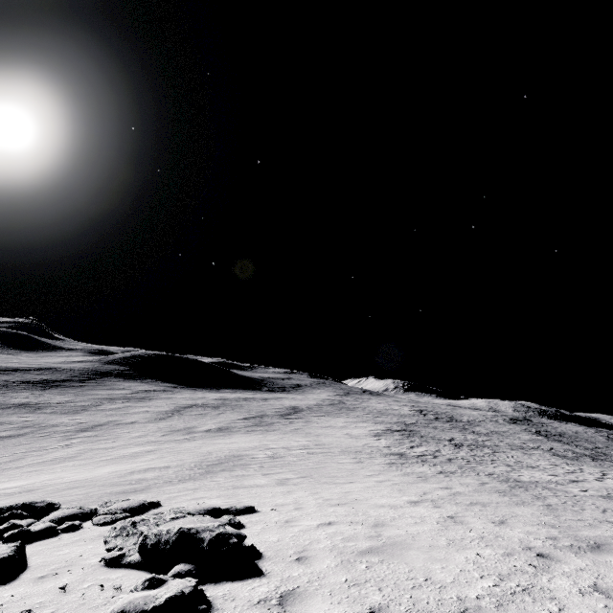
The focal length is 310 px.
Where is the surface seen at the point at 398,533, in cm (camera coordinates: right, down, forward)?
(196, 482, 652)

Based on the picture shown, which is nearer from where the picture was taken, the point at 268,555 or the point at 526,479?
the point at 268,555

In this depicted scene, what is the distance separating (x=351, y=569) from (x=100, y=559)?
4.51 meters

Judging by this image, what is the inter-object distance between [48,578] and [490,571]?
6987 mm

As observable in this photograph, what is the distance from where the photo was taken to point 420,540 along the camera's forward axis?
19.7 ft

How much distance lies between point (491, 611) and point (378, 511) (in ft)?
17.5

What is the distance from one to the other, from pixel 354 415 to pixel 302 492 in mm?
46807

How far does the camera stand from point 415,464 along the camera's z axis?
789 inches

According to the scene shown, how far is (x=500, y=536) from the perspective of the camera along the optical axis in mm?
6293

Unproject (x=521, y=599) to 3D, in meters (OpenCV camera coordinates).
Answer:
(2.69, 3.66, 3.83)

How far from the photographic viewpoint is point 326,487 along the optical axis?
12.3 metres

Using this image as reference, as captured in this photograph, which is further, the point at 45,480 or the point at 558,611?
the point at 45,480

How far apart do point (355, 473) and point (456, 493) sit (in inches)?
227

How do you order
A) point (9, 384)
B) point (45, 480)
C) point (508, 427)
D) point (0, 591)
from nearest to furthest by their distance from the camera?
point (0, 591) < point (45, 480) < point (508, 427) < point (9, 384)

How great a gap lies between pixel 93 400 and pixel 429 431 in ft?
188

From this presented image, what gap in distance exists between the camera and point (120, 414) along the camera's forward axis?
45812mm

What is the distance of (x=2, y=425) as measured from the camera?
3881cm

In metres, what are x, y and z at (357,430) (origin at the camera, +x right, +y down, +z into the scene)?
(6.70, 16.23, 40.09)

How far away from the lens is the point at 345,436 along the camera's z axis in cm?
3459

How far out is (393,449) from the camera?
89.8 feet

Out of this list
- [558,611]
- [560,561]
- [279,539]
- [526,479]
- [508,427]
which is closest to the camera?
[558,611]

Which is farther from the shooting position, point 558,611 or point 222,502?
point 222,502

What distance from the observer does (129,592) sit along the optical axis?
3840 mm
